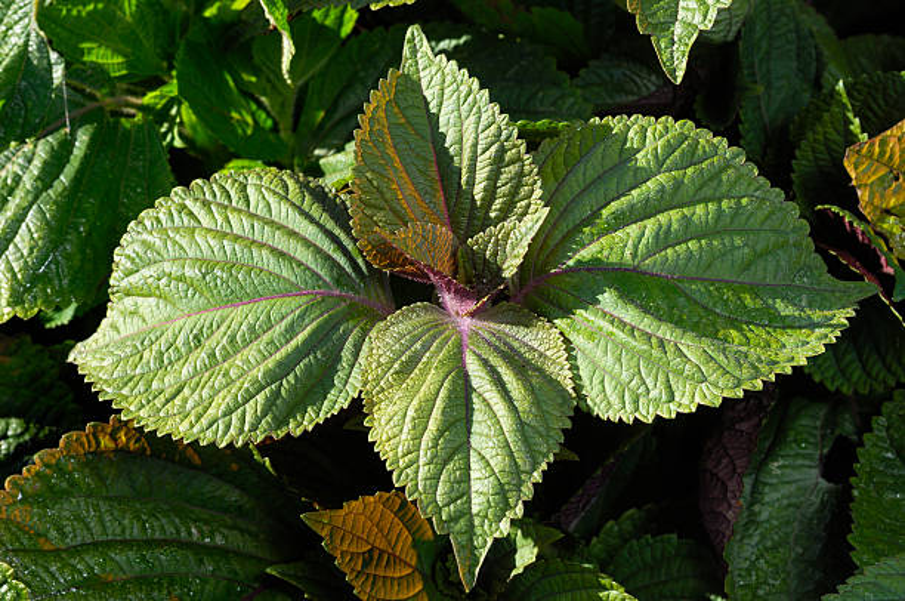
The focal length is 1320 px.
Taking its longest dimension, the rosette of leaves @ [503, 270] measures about 7 inches.
